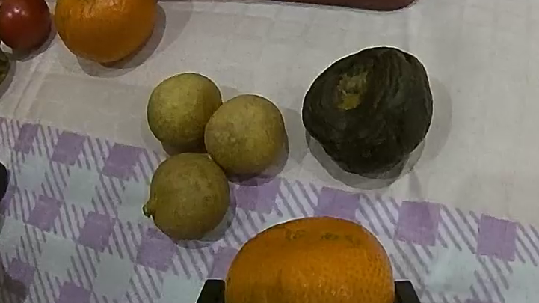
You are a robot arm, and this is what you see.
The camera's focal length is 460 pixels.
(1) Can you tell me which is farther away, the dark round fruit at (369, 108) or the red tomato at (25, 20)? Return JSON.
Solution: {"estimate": "red tomato"}
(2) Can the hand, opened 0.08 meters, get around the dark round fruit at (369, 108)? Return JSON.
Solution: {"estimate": true}
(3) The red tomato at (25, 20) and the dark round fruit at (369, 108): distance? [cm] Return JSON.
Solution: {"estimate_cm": 15.4}
